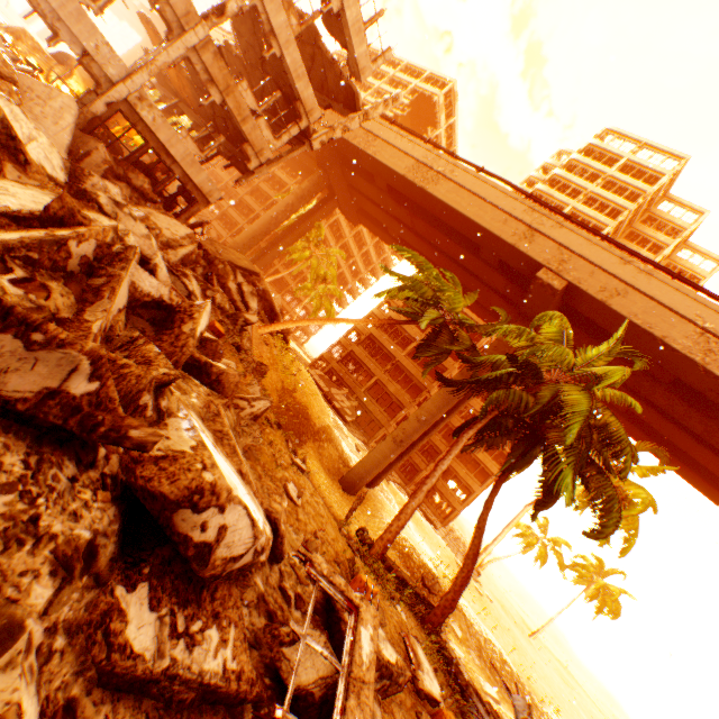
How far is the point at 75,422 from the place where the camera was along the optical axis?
93.0 inches

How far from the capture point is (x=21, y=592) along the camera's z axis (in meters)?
2.08

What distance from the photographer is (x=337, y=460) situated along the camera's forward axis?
24.6m

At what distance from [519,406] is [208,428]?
12.6 metres

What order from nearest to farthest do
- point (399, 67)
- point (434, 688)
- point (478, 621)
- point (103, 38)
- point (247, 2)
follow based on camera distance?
1. point (434, 688)
2. point (103, 38)
3. point (247, 2)
4. point (478, 621)
5. point (399, 67)

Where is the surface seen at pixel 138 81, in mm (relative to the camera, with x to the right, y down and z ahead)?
(-7522, -9475, 12250)

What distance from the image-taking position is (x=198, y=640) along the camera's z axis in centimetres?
309

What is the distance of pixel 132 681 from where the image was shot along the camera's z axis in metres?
2.64

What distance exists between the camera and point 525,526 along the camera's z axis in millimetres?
45531

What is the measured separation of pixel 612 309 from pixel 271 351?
731 inches

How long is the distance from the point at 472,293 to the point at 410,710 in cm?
1611

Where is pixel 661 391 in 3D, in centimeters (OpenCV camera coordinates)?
(1712, 182, 2041)

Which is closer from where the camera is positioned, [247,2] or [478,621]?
[247,2]

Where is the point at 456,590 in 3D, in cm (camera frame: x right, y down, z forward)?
(311, 740, 1152)

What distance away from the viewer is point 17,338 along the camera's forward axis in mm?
2178

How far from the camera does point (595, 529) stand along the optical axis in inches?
453

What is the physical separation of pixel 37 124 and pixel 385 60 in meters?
14.9

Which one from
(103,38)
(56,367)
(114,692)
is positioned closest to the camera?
(56,367)

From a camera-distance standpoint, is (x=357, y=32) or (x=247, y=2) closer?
(x=247, y=2)

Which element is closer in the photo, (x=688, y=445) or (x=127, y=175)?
(x=127, y=175)

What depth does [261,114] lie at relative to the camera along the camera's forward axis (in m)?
15.5

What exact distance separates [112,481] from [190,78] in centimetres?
2272

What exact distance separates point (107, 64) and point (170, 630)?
16.0m
